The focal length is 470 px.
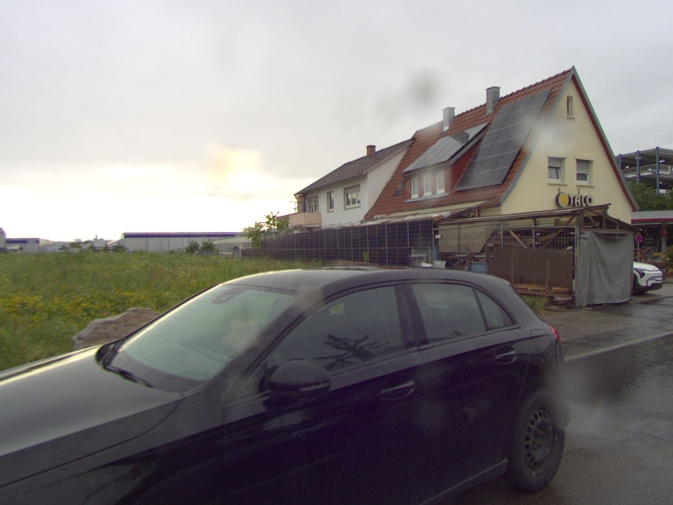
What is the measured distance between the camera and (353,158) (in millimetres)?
40525

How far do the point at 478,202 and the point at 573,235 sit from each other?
15.2 feet

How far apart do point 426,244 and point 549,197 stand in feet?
20.9

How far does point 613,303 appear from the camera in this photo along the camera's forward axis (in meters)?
12.9

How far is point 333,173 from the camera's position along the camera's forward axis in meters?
39.6

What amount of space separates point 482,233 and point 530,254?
221 cm

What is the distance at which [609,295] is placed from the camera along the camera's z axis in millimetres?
12622

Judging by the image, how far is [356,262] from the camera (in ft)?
64.3

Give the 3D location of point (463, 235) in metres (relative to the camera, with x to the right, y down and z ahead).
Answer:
(4.44, -0.58, 16.37)

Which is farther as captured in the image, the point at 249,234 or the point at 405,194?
the point at 249,234

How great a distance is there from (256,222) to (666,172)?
54.3 metres

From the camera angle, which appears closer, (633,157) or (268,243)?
(268,243)

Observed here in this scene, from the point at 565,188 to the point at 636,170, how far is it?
53862mm

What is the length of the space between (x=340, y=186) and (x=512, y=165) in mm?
15360

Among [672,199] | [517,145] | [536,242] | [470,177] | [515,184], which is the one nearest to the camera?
[536,242]

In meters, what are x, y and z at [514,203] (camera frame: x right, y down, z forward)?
(7.39, -1.95, 19.29)

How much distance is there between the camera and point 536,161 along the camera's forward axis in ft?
64.9

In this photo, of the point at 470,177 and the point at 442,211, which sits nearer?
the point at 442,211

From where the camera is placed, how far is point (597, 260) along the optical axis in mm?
12363

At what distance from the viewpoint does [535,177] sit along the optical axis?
20.1m

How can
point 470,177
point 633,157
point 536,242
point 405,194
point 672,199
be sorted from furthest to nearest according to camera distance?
point 633,157, point 672,199, point 405,194, point 470,177, point 536,242

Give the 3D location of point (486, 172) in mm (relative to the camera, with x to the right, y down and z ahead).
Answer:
(6751, -3467, 21014)

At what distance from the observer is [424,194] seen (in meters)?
25.0
